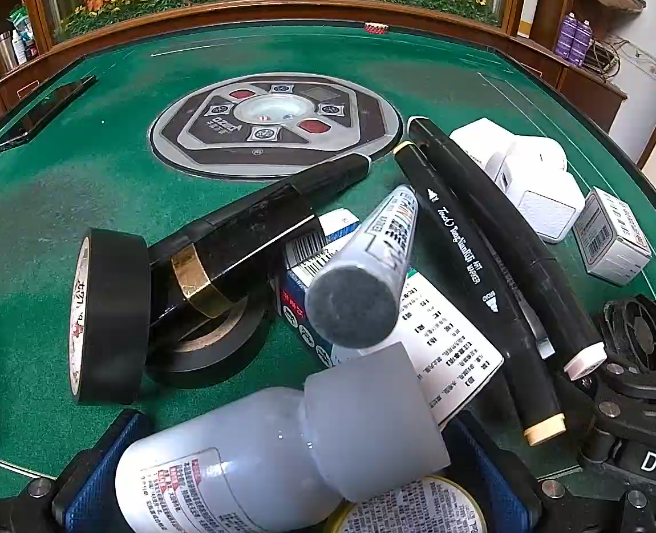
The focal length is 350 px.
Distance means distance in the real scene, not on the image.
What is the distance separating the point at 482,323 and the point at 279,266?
0.225ft

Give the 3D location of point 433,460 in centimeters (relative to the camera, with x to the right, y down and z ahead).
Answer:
(2.2, 3.8, 6.0)

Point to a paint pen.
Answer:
(371,271)

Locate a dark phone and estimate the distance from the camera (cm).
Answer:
(43, 114), 27.3 cm

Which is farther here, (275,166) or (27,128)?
(27,128)

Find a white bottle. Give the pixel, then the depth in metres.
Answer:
(222, 483), 0.058 metres

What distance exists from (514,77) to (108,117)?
21.41 inches

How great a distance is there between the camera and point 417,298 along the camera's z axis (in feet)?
0.34

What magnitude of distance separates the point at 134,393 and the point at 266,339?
54 mm

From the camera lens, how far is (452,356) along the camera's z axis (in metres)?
0.09

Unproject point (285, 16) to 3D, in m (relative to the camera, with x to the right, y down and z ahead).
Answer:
(-0.118, -0.865, 0.970)

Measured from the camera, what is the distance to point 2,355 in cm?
10.9

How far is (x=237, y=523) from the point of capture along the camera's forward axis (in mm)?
57

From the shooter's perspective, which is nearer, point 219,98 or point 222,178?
point 222,178

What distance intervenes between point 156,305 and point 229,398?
44 millimetres

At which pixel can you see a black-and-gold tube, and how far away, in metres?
(234, 254), 0.095 metres

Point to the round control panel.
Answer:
(274, 123)

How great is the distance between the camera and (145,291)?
0.08m

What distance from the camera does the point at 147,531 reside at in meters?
0.06

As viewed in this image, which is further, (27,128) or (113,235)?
(27,128)

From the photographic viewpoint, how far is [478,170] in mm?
136

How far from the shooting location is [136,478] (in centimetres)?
6.2
